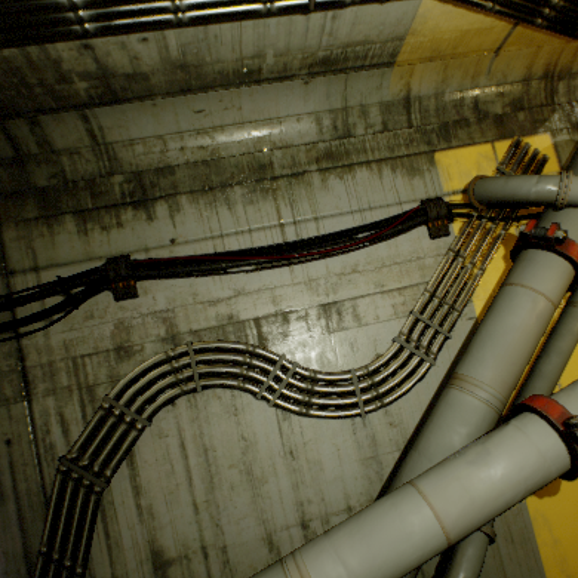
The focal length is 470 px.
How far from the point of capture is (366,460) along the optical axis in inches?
164

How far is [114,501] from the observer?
13.0ft

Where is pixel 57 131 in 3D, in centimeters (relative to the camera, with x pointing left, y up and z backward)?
(200, 134, -437)

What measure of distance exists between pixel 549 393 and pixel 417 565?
203cm

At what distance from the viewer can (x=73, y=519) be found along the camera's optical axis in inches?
152

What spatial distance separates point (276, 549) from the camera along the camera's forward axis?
397cm

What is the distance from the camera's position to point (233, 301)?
4.40m

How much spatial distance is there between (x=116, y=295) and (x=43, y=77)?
172cm

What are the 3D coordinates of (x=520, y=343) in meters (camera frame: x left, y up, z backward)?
(-1.90, -0.45, -3.75)

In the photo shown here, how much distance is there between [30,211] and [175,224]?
4.15ft

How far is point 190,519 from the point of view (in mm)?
3976

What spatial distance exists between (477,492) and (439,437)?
24.6 inches

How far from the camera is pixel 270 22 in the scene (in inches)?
147

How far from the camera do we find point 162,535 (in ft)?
12.9

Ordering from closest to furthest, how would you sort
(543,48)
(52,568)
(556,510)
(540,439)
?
(540,439) < (52,568) < (556,510) < (543,48)

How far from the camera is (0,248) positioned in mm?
4357

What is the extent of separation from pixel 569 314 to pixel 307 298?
7.96 feet

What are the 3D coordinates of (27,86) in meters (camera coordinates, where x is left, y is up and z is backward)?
(1.96, 1.50, -3.85)

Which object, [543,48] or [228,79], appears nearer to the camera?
[228,79]

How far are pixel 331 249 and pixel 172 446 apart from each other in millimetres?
2271

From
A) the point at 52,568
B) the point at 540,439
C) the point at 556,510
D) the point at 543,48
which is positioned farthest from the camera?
the point at 543,48

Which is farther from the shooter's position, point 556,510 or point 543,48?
point 543,48

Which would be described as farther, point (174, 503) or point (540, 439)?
point (174, 503)
